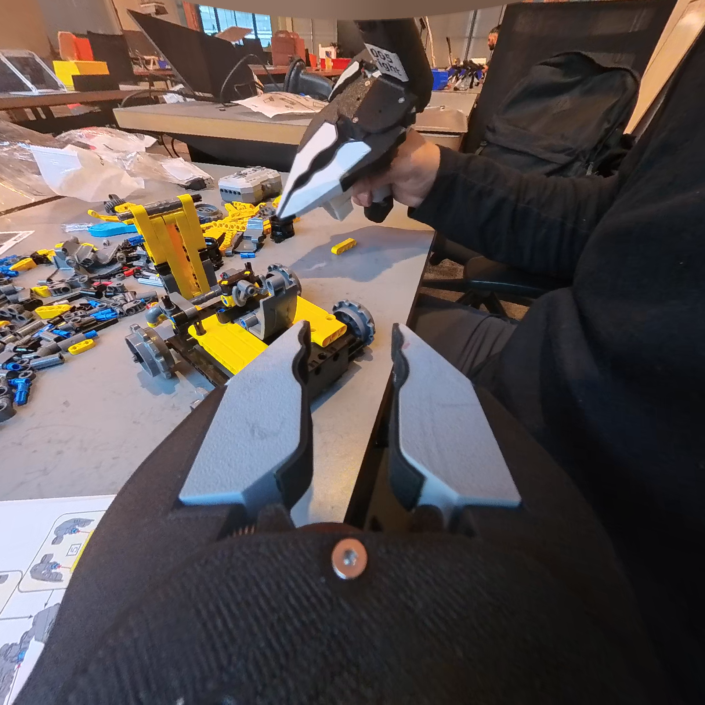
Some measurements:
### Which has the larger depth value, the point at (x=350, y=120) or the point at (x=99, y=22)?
The point at (x=99, y=22).

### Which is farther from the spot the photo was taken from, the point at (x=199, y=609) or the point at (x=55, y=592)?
The point at (x=55, y=592).

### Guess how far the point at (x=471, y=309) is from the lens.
41.8 centimeters.

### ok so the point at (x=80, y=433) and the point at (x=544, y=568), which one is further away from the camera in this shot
The point at (x=80, y=433).

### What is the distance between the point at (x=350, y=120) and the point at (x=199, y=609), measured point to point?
34.1 centimeters.

